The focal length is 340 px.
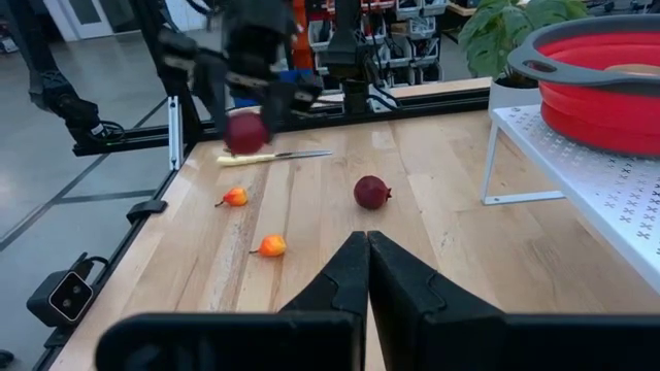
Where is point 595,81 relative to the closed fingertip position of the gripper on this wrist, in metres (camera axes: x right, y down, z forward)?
(0.179, -0.094, 0.126)

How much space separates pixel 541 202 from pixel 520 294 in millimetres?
167

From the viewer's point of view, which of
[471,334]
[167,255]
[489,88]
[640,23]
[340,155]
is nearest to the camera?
[471,334]

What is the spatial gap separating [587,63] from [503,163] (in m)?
0.200

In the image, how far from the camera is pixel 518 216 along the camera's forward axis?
17.12 inches

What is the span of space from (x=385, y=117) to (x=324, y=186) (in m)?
0.255

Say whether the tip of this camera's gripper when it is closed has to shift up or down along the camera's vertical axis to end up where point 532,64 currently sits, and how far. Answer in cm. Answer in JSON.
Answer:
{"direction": "up", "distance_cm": 12.3}

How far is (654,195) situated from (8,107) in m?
5.310

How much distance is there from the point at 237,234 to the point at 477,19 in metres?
0.515

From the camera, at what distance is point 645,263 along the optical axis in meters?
0.204

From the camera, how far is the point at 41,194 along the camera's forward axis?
2.188m

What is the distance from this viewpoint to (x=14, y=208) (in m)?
2.083

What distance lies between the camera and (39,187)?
226.5 centimetres

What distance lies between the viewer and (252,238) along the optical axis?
1.511 ft

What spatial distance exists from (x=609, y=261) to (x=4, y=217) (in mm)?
2831

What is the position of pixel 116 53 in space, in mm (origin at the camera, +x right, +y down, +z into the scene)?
(-3252, -2028, 4979)

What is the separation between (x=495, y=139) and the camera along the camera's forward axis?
404mm

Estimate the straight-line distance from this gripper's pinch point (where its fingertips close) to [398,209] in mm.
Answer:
375

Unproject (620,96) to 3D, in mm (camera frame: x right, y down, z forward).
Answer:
(216, -68, 245)

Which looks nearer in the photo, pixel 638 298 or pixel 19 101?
pixel 638 298

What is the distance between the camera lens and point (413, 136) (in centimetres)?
64.0

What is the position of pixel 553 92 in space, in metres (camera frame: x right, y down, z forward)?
(0.203, -0.086, 0.300)

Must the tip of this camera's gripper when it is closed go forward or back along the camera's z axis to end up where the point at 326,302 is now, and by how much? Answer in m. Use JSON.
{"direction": "back", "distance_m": 0.048}

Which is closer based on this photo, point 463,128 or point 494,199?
point 494,199

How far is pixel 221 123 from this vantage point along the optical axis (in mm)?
334

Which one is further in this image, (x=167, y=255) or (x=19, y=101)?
(x=19, y=101)

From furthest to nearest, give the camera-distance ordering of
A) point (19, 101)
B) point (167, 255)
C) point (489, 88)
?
point (19, 101), point (489, 88), point (167, 255)
